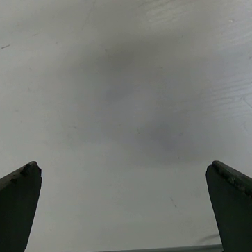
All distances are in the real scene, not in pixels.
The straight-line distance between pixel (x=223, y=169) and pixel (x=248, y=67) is 12 cm.
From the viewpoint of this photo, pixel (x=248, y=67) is 21 cm away.
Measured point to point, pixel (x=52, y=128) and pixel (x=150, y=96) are 11 cm apart.
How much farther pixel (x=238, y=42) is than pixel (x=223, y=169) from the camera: 8 cm.
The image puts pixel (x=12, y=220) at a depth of 11 cm.
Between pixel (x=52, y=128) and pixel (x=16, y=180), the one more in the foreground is pixel (x=16, y=180).
